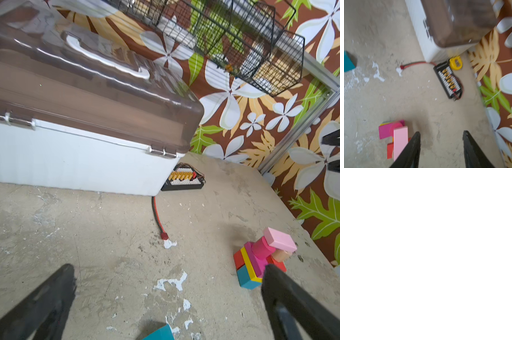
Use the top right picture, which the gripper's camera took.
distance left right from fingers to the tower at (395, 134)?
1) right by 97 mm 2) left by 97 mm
2
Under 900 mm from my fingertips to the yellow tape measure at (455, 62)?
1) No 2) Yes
2
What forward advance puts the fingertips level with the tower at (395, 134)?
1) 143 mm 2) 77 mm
2
